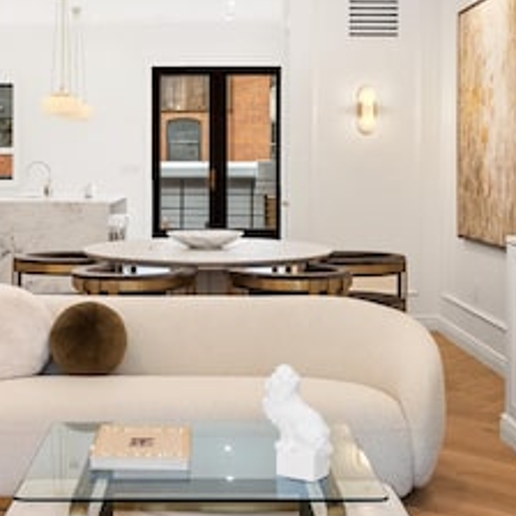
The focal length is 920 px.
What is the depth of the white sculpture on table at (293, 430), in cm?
245.3
